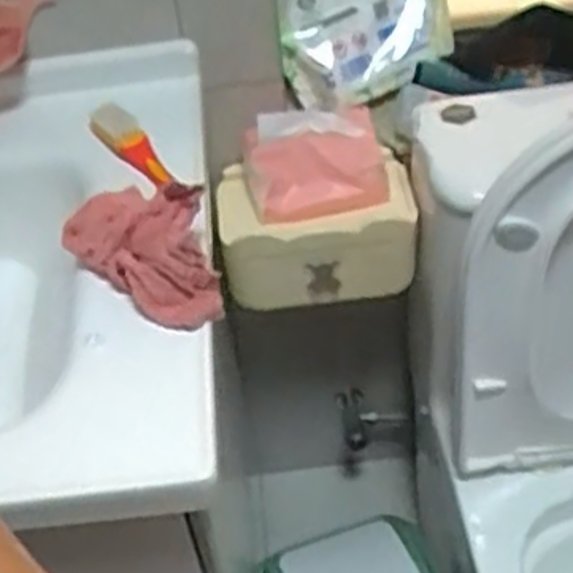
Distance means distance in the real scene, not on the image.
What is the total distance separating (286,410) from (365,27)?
65.2cm

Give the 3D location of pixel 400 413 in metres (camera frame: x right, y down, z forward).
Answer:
(0.178, 0.197, 1.456)

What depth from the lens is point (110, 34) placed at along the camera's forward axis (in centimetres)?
92.4

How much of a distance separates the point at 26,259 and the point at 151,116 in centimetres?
19.9

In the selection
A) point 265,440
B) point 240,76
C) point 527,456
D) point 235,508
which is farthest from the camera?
point 265,440

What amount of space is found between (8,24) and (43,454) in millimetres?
448

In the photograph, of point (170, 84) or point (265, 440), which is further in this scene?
point (265, 440)

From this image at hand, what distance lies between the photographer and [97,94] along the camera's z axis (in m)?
0.913

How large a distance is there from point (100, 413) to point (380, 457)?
2.917ft

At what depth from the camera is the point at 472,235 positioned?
91.0 cm

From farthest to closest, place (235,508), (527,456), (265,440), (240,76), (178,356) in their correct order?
(265,440) → (235,508) → (527,456) → (240,76) → (178,356)

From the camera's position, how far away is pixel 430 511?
4.796 ft

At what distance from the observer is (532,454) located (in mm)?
1069

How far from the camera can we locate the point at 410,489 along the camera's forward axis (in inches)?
59.28

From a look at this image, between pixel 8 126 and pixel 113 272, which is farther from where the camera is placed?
pixel 8 126

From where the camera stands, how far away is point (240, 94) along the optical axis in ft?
3.219

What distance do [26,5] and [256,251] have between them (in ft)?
1.148

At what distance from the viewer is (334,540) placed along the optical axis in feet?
3.628

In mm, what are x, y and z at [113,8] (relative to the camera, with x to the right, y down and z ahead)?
(-176, -282, 908)

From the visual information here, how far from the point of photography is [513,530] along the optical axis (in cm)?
110.7

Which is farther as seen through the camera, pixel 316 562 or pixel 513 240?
pixel 316 562

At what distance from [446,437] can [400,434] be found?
35.4 cm

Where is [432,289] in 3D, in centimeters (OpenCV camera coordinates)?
(16.1, 0.3, 101.9)
